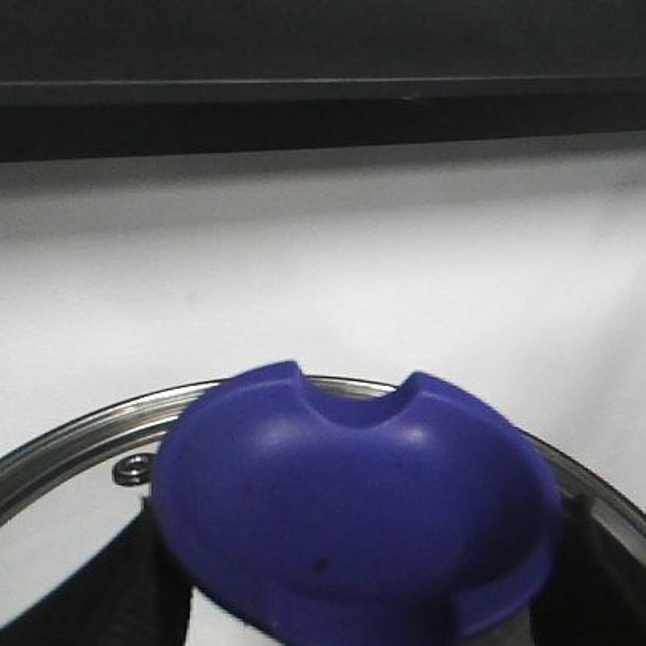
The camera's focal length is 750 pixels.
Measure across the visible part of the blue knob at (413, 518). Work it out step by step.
Physical size ≈ 5.4 cm
Edges: (152, 499), (558, 529)
Apparent size = √((558 − 152)² + (529 − 499)²) = 407 px
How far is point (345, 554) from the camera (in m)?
0.11
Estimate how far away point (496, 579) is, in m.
0.10
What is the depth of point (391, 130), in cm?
25.5
